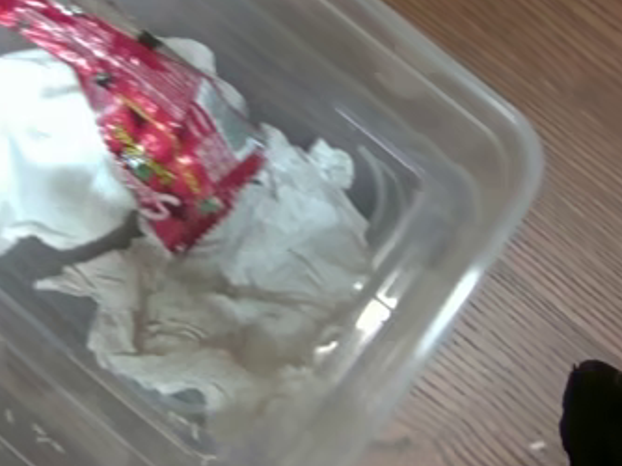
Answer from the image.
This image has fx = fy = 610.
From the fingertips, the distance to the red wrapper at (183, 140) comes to 17 centimeters.
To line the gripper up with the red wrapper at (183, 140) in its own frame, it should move 4 centimeters left and 3 centimeters down.
